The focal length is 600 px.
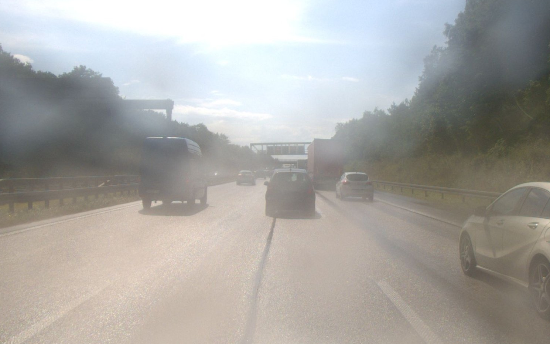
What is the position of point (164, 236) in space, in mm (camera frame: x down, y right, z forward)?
(1412, -2519, 13753)

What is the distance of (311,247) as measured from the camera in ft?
40.0

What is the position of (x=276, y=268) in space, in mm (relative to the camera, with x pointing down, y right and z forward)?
(1441, 25, 9380)

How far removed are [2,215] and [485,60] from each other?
3591cm

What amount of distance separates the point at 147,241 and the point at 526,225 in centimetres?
821

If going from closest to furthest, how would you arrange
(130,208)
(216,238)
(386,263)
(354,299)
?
(354,299)
(386,263)
(216,238)
(130,208)

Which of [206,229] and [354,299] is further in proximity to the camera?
[206,229]

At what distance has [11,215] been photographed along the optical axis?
16.6 m

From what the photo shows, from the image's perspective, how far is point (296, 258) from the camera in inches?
418

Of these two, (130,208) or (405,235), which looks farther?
(130,208)

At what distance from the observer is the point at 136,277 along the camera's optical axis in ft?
28.0

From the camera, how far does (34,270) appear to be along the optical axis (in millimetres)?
9233

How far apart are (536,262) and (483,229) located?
183 centimetres

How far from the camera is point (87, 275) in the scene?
865 centimetres

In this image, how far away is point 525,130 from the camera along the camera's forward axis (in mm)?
38148

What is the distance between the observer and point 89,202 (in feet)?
79.4

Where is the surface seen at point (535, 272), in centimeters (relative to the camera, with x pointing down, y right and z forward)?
(108, 294, 664)

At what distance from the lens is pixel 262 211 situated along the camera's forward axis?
23.0 meters

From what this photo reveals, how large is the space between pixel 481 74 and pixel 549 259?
38.9m

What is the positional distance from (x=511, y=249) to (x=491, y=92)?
37.1m

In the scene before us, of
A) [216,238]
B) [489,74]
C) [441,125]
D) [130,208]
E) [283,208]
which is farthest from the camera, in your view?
[441,125]

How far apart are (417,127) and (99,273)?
5515cm

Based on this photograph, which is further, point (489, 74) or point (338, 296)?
point (489, 74)
